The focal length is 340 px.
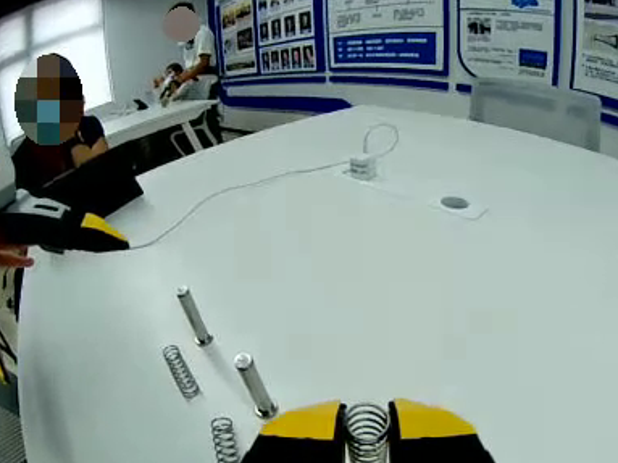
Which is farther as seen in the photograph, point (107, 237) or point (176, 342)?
point (176, 342)

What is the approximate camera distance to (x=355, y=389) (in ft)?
0.734

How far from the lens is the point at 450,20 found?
1783mm

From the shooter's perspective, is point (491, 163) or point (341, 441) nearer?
point (341, 441)

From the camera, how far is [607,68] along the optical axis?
114.3 cm

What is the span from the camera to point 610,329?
8.13 inches

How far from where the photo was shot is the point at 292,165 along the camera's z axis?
2.197 ft

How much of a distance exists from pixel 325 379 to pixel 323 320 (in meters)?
0.065

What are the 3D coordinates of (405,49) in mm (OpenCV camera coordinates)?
(654, -1348, 2158)

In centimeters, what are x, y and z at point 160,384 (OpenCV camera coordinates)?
(-13.0, 12.4, 24.6)

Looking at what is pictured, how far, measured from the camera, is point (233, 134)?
4.605 metres

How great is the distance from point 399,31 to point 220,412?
258.2 centimetres

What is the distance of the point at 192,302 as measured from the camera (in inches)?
10.37

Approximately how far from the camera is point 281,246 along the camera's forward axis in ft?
1.342

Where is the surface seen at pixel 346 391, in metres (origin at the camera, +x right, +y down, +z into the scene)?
(0.023, 0.114, 0.223)

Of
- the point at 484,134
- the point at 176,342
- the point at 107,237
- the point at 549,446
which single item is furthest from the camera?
the point at 484,134

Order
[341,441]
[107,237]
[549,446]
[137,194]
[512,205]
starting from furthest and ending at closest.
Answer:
1. [137,194]
2. [512,205]
3. [107,237]
4. [549,446]
5. [341,441]

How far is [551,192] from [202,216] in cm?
56.7

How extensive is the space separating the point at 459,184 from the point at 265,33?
3.582 meters

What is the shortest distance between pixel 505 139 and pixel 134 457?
0.934 m

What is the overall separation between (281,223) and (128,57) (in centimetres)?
453.1

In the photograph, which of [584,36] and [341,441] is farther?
[584,36]

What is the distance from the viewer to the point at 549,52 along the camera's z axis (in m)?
1.386
